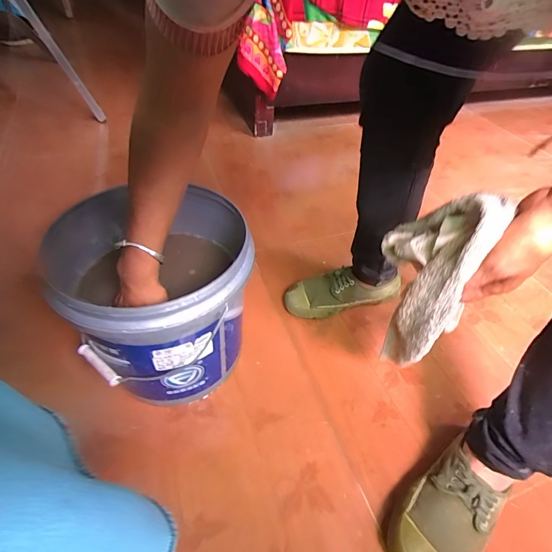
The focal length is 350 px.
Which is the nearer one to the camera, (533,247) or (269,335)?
(533,247)

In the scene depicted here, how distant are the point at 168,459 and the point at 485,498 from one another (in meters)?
0.419

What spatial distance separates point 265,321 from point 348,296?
0.184 metres

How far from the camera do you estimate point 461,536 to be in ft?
1.406

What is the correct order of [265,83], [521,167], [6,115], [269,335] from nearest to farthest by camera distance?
[269,335] → [265,83] → [521,167] → [6,115]

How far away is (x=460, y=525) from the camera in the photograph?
16.96 inches

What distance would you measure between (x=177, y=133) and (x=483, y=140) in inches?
54.74

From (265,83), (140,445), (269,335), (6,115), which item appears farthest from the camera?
(6,115)

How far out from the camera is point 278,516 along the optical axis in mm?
476

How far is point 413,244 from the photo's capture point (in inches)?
14.13

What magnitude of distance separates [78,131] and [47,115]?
0.534 feet

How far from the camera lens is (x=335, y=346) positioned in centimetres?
66.3

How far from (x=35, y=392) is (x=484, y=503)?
641 mm

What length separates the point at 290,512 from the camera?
18.87 inches

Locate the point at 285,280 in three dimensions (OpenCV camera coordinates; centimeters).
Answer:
(2.3, 1.0, 80.9)

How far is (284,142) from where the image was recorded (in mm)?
1307

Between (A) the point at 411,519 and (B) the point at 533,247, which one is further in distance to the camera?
(A) the point at 411,519

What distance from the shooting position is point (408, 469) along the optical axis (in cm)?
52.2

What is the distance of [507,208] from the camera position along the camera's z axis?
31.5 centimetres

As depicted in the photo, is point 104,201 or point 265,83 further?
point 265,83

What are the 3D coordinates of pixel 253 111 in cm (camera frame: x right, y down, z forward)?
(-7.7, -56.3, 120.6)

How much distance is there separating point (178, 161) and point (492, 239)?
317 millimetres

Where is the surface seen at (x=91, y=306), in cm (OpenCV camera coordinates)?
(-19.4, 3.3, 37.1)
